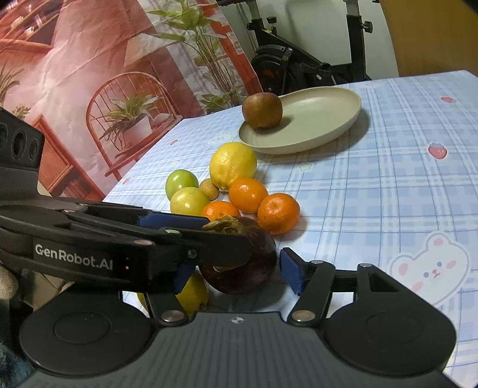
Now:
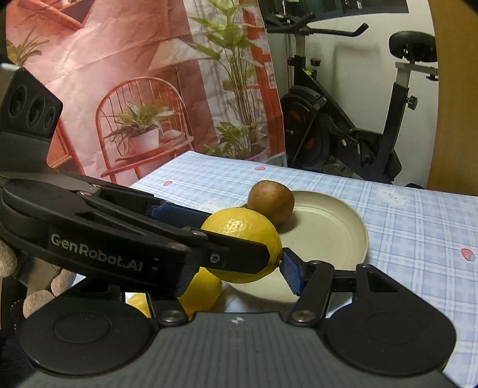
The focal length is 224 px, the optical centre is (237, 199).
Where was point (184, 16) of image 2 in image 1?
[142, 12]
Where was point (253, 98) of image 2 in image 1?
[225, 67]
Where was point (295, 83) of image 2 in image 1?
[259, 44]
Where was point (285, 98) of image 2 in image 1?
[255, 60]
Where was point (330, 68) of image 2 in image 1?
[287, 23]
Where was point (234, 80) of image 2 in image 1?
[203, 55]
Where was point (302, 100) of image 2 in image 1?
[270, 57]
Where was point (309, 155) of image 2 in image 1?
hidden
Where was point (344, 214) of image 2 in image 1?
[332, 98]
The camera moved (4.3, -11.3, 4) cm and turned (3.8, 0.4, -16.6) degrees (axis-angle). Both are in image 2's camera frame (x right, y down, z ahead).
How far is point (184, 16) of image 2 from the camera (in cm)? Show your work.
Same point in image 1: (142, 12)
Lens distortion: too large to triangulate
Estimated depth ≈ 69.0 cm
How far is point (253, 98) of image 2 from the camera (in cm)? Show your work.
Same point in image 1: (225, 67)
Lens distortion: too large to triangulate
Estimated depth ≈ 100.1 cm
